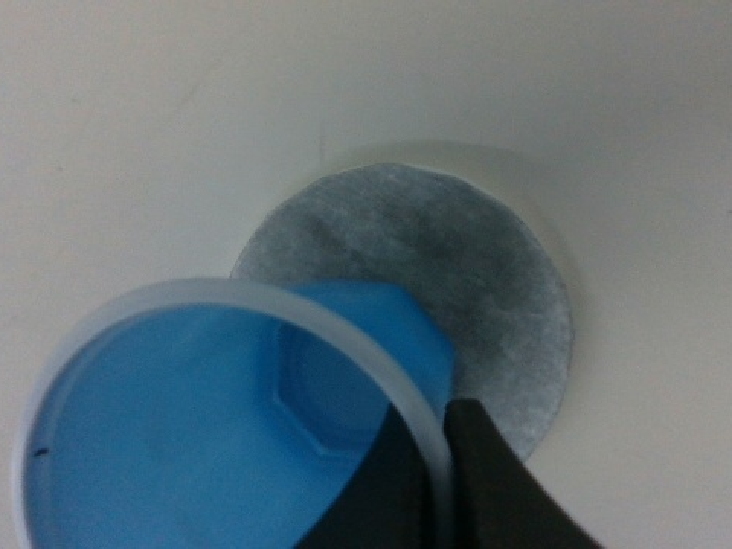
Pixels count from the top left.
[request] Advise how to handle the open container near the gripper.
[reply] Grip its wall gently so that it doesn't bend or slip.
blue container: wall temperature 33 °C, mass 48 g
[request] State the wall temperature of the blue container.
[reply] 33 °C
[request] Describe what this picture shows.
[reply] A translucent blue cup-like container with a pale rim is seen from above at the dark gripper, over a round grey disc on a plain pale surface.
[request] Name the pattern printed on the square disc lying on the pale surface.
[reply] The disc is round, not square, and has no clear printed pattern.
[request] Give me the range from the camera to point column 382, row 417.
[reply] 177mm
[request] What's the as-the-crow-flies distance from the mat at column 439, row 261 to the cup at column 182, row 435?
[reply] 74mm
